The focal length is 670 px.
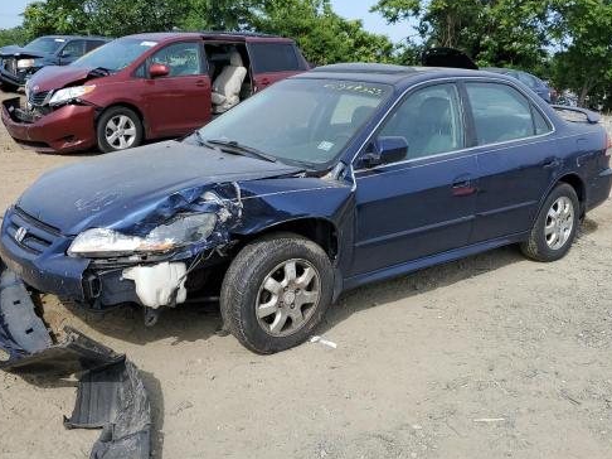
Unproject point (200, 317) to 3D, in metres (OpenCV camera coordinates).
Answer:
(-0.69, 0.57, 4.35)

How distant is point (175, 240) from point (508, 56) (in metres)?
29.1

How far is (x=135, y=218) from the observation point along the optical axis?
11.7 feet

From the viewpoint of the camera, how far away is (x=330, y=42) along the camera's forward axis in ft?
84.3

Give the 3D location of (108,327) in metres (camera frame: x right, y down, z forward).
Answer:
(-1.22, 0.60, 4.13)

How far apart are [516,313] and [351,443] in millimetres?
2028

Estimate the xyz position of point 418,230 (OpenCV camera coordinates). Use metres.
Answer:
(0.76, 0.00, 4.52)

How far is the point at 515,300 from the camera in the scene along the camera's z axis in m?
4.91

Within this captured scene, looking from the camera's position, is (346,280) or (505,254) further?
(505,254)

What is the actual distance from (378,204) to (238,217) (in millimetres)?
1003

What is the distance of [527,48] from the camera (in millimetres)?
28548

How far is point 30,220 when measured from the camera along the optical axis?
3.92 m

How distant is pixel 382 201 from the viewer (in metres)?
4.24

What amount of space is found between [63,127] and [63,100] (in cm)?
37

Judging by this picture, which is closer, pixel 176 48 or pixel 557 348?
pixel 557 348

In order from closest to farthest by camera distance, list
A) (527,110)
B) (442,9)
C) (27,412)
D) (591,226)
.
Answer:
(27,412) < (527,110) < (591,226) < (442,9)

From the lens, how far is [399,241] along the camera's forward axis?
14.5 feet

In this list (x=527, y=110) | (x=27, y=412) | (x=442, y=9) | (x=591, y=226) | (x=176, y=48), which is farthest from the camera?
(x=442, y=9)

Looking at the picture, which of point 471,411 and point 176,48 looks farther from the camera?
point 176,48

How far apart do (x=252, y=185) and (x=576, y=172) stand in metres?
3.17

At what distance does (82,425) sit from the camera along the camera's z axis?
313 centimetres

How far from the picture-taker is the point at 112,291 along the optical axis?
11.4 ft

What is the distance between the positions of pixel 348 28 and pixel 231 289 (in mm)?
25589
